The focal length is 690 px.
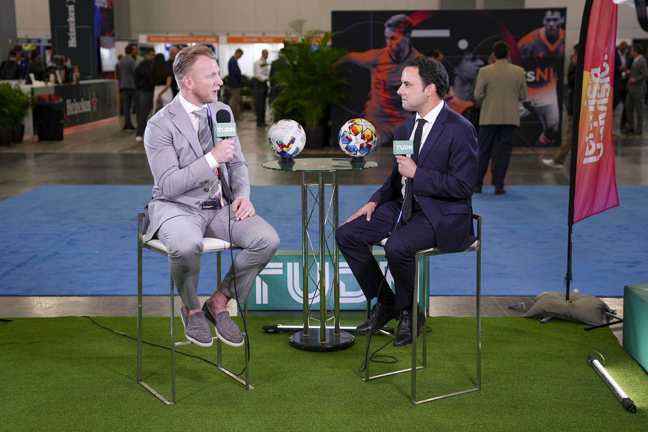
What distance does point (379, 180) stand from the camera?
8320 millimetres

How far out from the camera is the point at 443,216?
275 centimetres

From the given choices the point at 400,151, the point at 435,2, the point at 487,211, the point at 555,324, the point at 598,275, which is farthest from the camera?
the point at 435,2

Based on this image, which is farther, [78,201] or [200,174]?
[78,201]

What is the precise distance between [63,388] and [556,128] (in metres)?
9.86

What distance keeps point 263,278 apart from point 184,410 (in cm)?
118

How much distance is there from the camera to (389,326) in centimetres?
355

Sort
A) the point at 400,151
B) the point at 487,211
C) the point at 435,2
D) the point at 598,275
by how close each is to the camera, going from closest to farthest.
the point at 400,151
the point at 598,275
the point at 487,211
the point at 435,2

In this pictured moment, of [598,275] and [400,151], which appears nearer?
[400,151]

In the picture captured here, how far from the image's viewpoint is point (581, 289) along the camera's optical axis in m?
4.09

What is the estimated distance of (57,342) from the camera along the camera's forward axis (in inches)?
129

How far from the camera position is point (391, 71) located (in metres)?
10.8

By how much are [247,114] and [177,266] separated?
641 inches

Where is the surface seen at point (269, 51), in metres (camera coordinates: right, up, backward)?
(-1.72, 5.24, -21.94)

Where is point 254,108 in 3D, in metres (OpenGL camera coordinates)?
(-1.76, 2.72, -17.44)

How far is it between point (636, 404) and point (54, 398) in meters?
2.23

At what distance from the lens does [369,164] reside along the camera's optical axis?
9.95ft

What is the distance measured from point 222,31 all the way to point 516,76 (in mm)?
17406

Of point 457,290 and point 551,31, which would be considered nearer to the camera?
point 457,290

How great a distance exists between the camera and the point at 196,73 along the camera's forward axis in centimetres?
277

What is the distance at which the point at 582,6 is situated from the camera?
20500 mm

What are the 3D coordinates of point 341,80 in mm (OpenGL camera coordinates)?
(272, 2115, -10781)

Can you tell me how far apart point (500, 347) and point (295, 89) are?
8.36m
